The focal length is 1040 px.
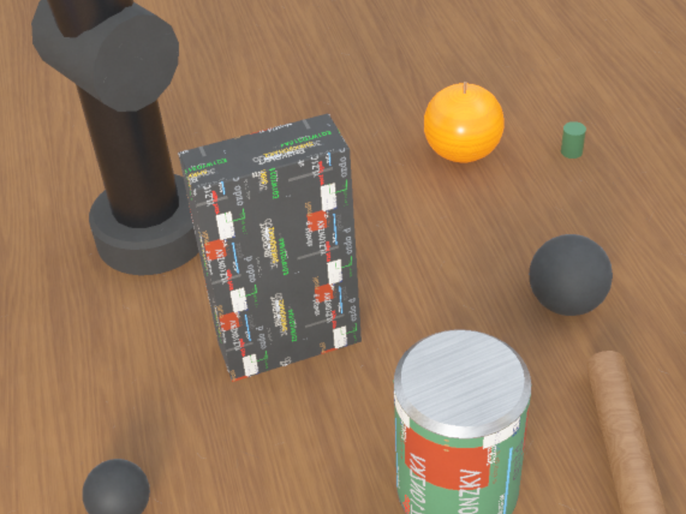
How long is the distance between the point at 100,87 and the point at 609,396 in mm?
374

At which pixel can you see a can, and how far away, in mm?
[460, 432], 538 mm

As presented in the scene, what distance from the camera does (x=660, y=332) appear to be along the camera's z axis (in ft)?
2.359

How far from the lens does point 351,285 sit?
2.242ft

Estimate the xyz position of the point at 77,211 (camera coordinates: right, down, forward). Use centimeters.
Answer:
(-21.4, -3.6, 84.0)

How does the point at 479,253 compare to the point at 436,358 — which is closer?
the point at 436,358

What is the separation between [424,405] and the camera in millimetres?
549

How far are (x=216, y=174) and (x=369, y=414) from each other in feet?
0.643

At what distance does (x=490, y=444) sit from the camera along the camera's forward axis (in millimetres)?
546

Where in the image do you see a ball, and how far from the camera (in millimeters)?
(571, 275), 695 millimeters

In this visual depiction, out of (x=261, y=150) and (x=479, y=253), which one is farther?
(x=479, y=253)

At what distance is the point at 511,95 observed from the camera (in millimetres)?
920

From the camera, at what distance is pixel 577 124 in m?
0.848

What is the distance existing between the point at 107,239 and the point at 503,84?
1.264ft

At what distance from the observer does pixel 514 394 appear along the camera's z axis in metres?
0.551

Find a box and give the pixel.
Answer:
(276, 243)

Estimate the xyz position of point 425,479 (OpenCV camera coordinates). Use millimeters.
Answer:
(46, 123, 577)

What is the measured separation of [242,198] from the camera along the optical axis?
601mm

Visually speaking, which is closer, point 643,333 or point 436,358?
point 436,358

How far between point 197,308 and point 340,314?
0.120 metres
